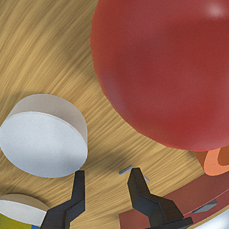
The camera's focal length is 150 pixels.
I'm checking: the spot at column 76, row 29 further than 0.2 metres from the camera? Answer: nope
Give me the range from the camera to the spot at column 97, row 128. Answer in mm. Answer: about 101 millimetres
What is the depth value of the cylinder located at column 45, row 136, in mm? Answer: about 72 millimetres
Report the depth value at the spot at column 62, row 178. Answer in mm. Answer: about 128 millimetres
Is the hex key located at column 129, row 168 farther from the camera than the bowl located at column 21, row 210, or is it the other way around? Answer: the bowl
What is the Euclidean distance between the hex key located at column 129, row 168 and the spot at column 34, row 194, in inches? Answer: about 4.5 inches
